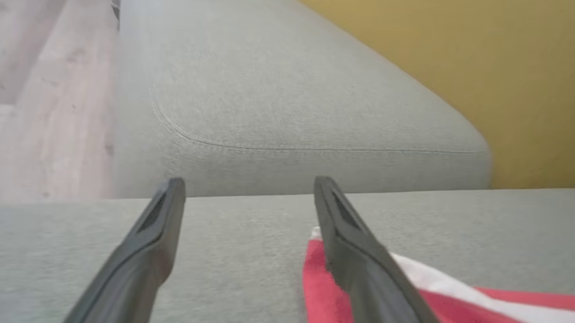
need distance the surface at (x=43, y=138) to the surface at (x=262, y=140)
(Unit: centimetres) 65.8 centimetres
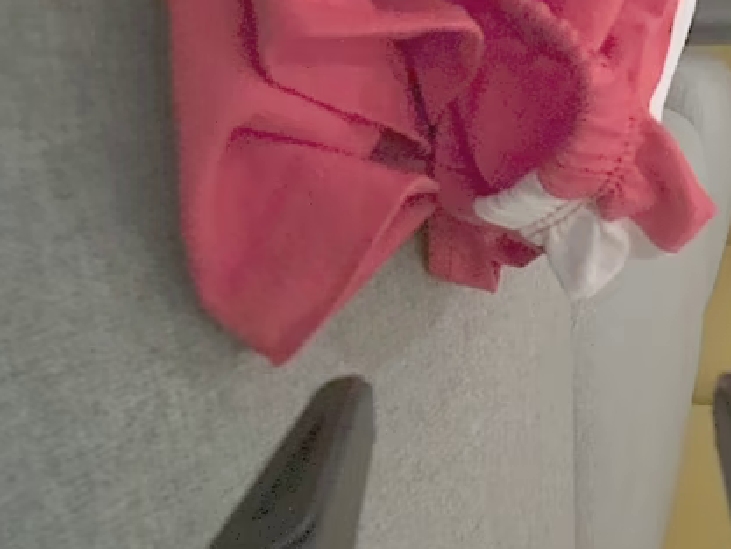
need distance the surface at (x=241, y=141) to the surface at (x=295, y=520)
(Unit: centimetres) 6.5 centimetres
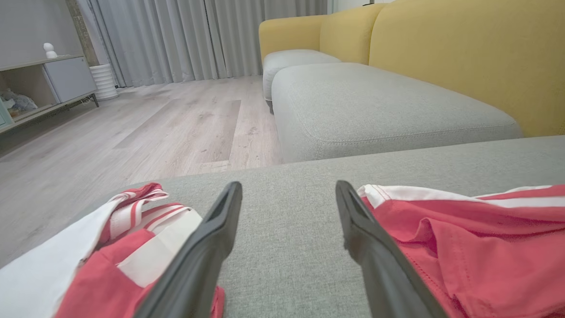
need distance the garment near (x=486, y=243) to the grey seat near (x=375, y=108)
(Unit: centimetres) 47.6 centimetres
